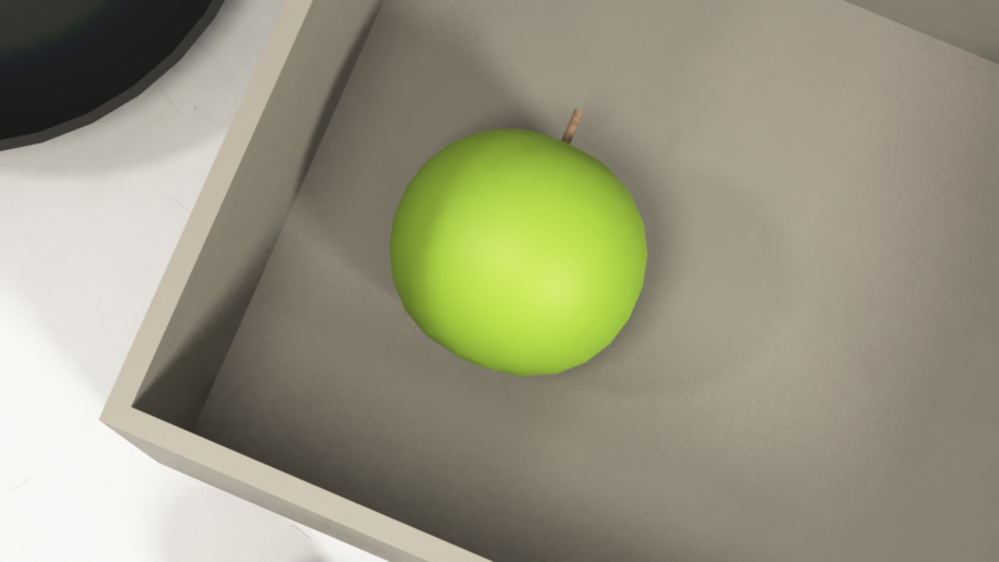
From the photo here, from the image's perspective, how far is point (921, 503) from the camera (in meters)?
0.770

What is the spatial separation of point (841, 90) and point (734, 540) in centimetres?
12.9

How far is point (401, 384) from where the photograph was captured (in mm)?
774

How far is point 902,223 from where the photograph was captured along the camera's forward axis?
2.564 ft

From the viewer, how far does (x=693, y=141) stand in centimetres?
78.5

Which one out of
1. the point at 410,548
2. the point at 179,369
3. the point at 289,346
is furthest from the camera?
the point at 289,346

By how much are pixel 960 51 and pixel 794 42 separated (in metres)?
0.046

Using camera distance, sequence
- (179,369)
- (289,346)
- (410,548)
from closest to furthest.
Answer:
1. (410,548)
2. (179,369)
3. (289,346)

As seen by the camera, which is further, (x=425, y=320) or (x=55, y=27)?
(x=55, y=27)

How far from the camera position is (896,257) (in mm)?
780

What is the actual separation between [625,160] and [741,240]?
3.9 cm

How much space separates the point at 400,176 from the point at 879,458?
15.3 cm

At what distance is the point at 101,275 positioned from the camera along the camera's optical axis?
78.1cm

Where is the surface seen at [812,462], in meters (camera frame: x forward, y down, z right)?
(0.772, 0.050, 0.086)

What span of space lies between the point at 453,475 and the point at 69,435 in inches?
4.19

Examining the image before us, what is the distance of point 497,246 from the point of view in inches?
28.02

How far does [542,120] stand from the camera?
785 mm

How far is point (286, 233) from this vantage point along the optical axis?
78.0cm

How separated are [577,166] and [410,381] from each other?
88mm

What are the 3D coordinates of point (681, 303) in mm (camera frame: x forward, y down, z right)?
(778, 6, 50)

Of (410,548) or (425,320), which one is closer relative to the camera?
(410,548)

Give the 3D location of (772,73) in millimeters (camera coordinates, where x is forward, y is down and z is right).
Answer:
(787, -58, 76)

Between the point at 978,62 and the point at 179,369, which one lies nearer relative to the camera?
the point at 179,369
